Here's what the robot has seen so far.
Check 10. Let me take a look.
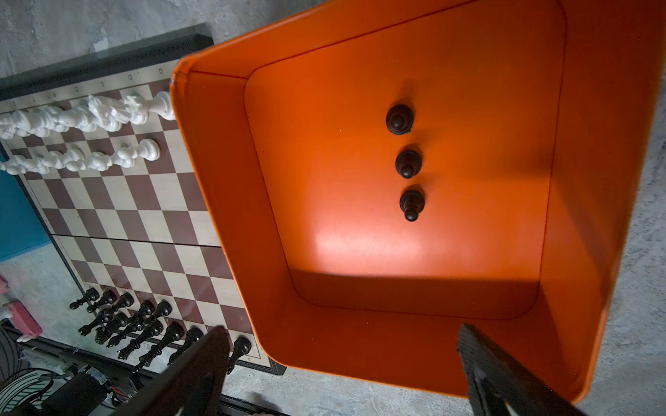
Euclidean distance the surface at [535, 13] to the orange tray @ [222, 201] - 0.183 m.
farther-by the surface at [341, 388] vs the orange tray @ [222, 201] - 0.112 m.
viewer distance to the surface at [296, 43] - 0.119 m.
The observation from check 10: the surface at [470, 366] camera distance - 0.089 m.
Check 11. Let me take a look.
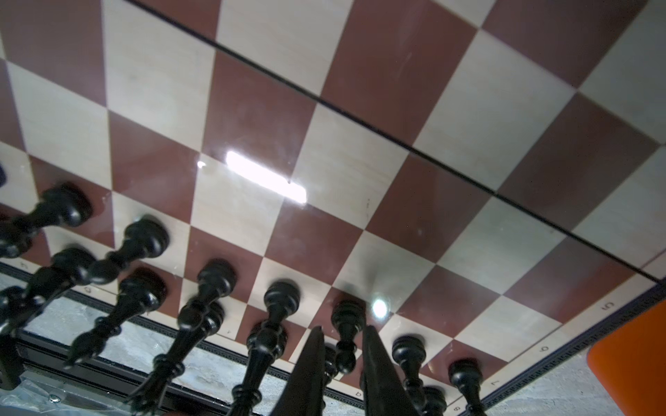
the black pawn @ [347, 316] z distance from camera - 0.101 m.
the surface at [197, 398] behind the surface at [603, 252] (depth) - 0.111 m.
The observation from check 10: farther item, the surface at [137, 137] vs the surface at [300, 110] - The surface at [137, 137].
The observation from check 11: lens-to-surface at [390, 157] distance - 0.074 m.
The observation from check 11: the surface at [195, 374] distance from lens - 0.180 m.
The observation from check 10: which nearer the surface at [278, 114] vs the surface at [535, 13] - The surface at [535, 13].
